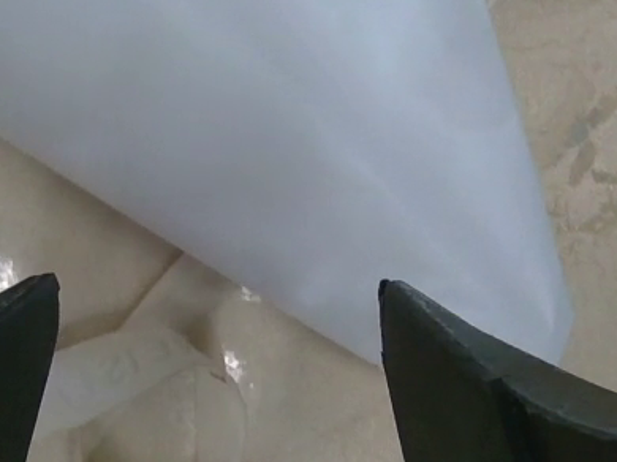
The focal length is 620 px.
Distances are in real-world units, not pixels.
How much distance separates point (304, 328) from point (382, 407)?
4.8 cm

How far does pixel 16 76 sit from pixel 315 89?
7.3cm

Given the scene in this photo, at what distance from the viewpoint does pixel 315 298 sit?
20.0cm

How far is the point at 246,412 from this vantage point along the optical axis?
0.234m

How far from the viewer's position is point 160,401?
223 millimetres

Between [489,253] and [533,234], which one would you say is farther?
[533,234]

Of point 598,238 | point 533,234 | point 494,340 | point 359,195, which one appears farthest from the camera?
point 598,238

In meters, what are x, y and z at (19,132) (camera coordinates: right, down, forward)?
(-0.076, -0.026, 0.154)

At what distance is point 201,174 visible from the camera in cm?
16.2

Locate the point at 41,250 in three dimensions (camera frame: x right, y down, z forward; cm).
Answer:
(-9.0, 0.7, 20.1)

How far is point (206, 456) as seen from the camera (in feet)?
0.764

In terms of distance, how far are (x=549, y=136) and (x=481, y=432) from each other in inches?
7.40

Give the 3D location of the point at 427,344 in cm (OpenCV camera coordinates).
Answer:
(2.1, 2.0, 11.5)

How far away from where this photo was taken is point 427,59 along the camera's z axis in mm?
177

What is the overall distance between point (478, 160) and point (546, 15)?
0.087 m

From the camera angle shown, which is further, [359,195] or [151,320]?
[151,320]

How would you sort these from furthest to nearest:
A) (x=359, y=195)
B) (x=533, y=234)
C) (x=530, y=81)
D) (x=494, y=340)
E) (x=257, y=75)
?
(x=530, y=81) > (x=533, y=234) > (x=359, y=195) > (x=257, y=75) > (x=494, y=340)

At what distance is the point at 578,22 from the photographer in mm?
246

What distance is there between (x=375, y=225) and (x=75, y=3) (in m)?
0.096

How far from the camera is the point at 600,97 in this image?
0.839 feet

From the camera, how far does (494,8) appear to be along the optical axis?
23.4 centimetres

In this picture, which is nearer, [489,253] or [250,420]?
[489,253]

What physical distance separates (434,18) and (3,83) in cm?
11.9
